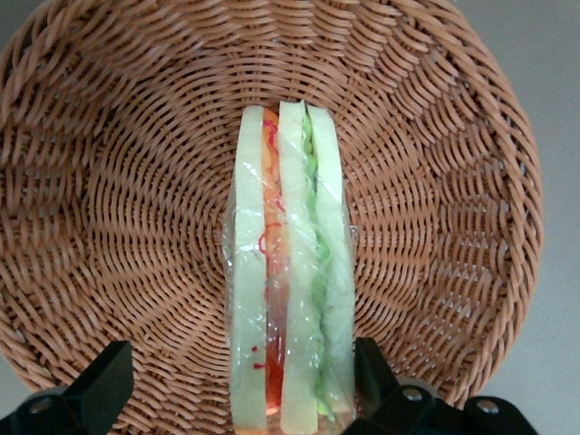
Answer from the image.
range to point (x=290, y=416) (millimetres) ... 127
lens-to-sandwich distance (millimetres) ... 148
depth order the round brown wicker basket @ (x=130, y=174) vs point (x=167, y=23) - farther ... round brown wicker basket @ (x=130, y=174)
